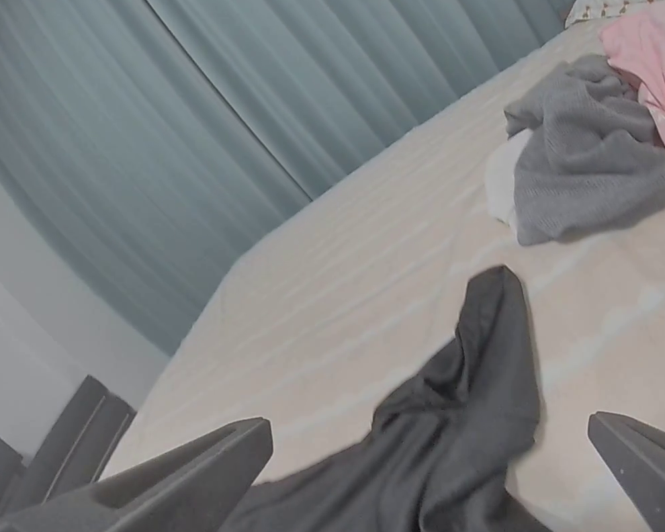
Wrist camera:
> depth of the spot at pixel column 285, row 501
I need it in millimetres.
around 246 millimetres
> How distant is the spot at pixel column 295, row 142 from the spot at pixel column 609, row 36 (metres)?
around 1.326 metres
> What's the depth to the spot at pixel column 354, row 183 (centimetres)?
around 100.8 centimetres
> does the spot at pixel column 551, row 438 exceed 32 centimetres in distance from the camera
no
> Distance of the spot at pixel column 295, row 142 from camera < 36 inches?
no
